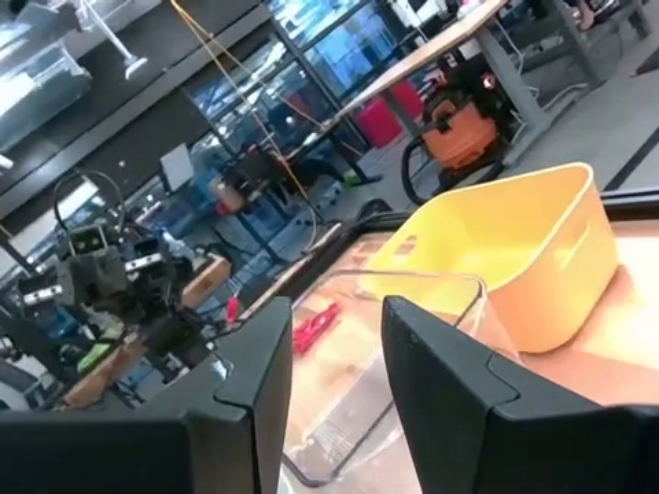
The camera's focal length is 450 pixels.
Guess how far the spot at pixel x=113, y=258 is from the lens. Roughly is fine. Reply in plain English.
The spot at pixel x=113, y=258 sits about 54 cm away.
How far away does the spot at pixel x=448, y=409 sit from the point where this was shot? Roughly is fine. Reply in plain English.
Estimated at 7 cm.
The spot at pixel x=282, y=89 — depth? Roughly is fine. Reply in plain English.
It's roughly 465 cm from the lens.
